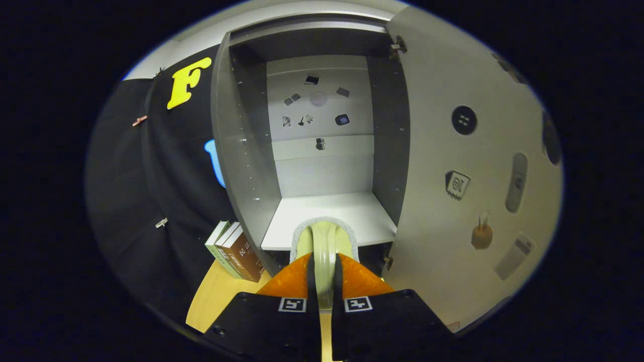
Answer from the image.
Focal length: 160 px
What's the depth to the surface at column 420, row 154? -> 252 mm or so.
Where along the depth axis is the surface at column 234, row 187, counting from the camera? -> It's 286 mm away.
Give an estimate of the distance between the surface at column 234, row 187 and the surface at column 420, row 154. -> Close to 352 mm.
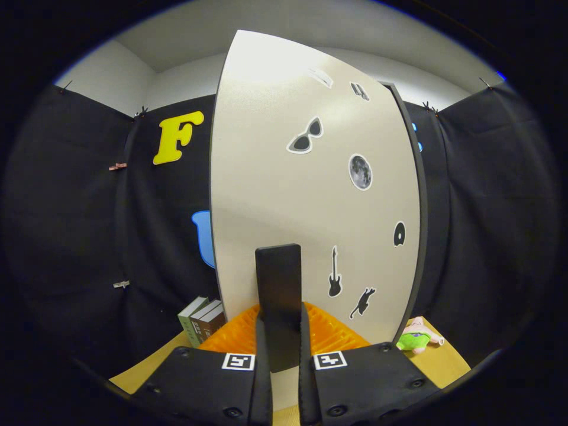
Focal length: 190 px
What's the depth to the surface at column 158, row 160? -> 781 mm or so.
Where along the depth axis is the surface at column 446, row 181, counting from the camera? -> It's 787 mm away.
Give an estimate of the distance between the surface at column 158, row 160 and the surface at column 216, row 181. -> Close to 924 mm.
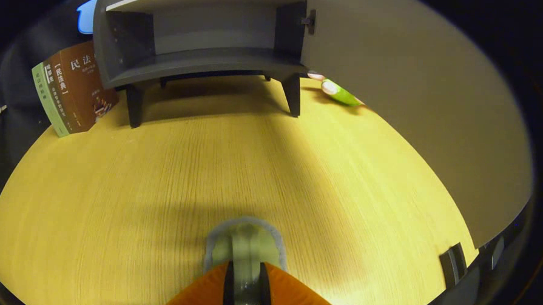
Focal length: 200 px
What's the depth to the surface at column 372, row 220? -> 237 mm or so.
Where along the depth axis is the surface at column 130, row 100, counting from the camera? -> It's 329 mm away.
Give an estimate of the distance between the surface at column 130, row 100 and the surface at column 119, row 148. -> Close to 123 mm.
